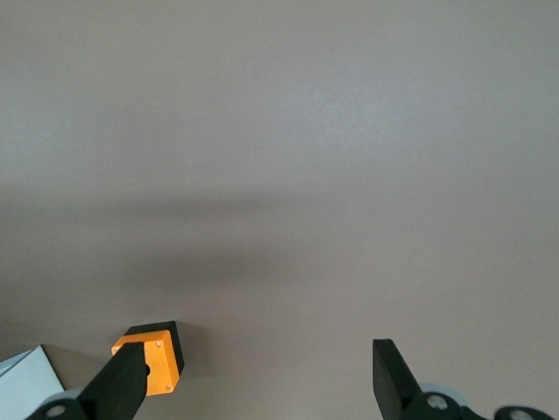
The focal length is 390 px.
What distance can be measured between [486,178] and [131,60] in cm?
52.1

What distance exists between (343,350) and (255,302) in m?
0.154

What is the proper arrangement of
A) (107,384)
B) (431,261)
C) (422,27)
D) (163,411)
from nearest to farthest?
(107,384), (422,27), (431,261), (163,411)

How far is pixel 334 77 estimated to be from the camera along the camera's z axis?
20.51 inches

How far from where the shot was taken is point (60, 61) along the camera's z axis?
527 mm

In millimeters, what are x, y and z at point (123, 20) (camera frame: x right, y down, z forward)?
(-210, -256, 516)

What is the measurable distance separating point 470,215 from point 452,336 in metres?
0.186

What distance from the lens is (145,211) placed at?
557mm

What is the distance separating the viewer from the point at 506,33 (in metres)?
0.506

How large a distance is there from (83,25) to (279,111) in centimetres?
29.0

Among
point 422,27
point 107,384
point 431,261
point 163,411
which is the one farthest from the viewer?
point 163,411

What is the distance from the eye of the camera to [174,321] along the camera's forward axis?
582 mm

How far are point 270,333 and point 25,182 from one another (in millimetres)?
419

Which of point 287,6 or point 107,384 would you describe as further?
point 287,6

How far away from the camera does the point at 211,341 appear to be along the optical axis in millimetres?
586

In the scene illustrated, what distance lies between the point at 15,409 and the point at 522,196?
29.27 inches

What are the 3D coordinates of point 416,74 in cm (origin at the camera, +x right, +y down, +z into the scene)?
(18.6, -18.5, 51.7)

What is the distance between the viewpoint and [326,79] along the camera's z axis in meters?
0.522

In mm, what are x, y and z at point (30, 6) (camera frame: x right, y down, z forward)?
(-336, -275, 516)

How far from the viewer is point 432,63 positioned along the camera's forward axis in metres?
0.515

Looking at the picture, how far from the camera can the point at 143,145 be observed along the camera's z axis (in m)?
0.542

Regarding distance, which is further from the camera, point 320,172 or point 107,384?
point 320,172
